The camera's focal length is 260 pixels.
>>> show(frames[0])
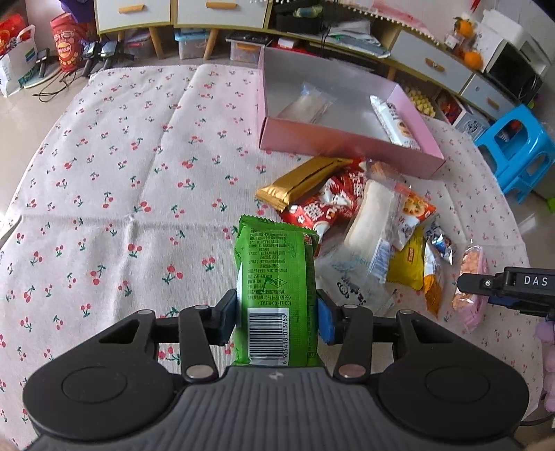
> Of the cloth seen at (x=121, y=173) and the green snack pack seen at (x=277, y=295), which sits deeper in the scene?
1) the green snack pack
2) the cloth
2
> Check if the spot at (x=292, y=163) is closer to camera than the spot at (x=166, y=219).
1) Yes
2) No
2
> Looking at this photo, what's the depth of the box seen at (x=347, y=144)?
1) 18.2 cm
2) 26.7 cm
2
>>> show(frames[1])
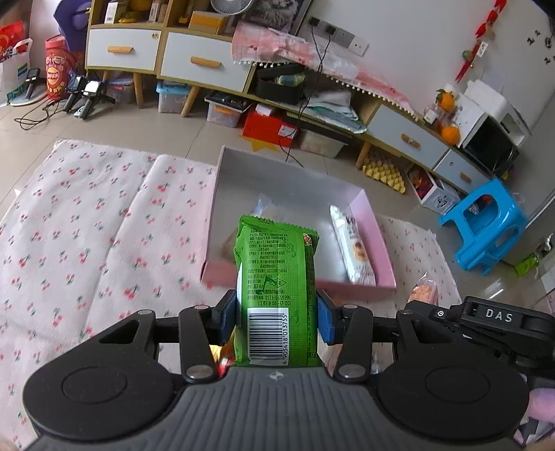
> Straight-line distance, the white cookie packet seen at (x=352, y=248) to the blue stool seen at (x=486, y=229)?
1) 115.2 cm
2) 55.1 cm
1
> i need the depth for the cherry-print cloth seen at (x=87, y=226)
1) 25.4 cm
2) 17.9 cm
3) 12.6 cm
1
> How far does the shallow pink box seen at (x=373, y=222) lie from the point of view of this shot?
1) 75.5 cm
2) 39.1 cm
2
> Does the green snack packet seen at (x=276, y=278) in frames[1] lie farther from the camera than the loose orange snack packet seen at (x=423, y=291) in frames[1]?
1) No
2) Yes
1
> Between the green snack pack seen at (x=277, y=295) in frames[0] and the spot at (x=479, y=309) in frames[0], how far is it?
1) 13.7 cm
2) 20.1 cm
2
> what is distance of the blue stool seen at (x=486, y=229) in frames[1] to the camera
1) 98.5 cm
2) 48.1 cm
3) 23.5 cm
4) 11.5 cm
1
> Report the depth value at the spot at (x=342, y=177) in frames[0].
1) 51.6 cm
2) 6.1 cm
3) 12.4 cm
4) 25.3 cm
4
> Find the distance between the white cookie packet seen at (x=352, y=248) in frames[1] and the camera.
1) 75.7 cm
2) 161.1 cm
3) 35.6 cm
3
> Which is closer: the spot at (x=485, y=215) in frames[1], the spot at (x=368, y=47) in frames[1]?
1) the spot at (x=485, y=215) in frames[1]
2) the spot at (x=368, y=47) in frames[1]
2
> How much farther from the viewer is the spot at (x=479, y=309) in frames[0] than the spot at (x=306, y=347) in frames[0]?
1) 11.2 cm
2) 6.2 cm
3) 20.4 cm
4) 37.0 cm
2
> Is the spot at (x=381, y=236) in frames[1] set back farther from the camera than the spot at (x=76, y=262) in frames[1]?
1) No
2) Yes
2
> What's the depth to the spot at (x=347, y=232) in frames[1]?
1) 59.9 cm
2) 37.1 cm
2
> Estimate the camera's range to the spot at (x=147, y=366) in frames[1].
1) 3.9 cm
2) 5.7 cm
2
